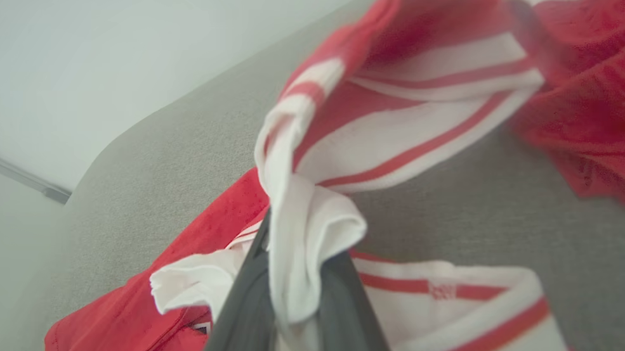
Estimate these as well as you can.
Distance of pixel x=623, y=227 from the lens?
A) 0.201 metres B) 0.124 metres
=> B
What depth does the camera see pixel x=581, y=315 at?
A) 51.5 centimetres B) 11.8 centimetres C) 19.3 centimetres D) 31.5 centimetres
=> B
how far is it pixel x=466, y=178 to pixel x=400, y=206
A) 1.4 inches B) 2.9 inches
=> A
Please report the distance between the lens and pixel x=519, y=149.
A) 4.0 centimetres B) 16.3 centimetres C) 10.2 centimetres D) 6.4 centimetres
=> B
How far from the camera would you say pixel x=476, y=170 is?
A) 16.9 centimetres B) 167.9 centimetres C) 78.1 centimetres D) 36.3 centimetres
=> A
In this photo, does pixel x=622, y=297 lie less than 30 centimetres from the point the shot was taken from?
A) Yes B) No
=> A
